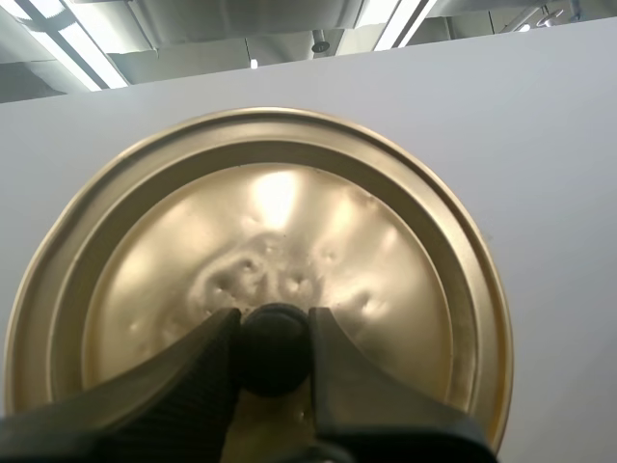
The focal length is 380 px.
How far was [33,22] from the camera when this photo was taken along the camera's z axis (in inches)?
43.48

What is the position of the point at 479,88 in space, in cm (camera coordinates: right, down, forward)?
(20.5, -17.8, 46.6)

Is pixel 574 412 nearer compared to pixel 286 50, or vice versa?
pixel 574 412

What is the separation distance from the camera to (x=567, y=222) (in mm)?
447

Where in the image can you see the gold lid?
(290,207)

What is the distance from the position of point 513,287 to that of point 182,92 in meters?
0.44

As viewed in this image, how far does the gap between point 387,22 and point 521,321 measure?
52.54 inches

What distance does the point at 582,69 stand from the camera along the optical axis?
1.587ft

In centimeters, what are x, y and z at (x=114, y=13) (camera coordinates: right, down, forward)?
(-62.2, -67.0, 114.7)

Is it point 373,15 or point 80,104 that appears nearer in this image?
point 80,104

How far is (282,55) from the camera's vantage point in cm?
170.4

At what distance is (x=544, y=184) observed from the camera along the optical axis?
0.45 m

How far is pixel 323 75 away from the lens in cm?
44.6

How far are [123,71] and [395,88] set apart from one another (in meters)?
1.56

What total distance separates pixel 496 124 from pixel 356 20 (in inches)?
44.44

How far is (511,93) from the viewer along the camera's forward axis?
47.0cm

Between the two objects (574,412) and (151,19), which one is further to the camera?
(151,19)

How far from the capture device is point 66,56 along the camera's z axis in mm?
1288
